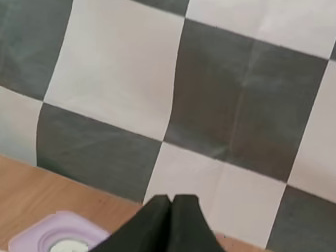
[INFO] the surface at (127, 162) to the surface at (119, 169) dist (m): 0.014
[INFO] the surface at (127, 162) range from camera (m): 0.492
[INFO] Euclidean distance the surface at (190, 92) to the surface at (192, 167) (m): 0.093
